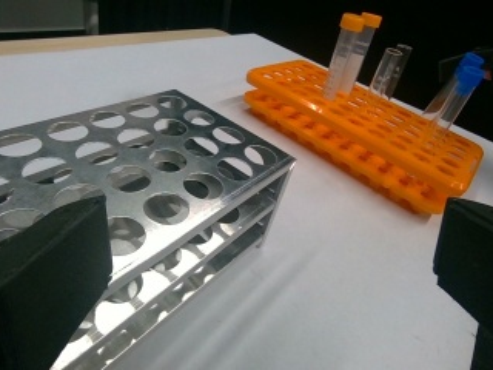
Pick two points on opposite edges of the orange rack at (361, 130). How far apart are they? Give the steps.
Physical span: about 23.6 cm
Edges: (247, 76), (466, 189)
Span in pixels = sqrt((466 - 247)^2 + (189 - 76)^2) = 246 px
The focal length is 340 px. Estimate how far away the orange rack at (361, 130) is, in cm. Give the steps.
Distance = focal length * physical span / span in pixels = 340 * 23.6 / 246 = 32.6 cm
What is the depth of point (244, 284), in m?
0.21
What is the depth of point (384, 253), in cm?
26.1
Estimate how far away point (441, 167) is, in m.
0.30
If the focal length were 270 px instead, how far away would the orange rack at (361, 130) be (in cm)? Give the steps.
Distance = focal length * physical span / span in pixels = 270 * 23.6 / 246 = 25.9 cm
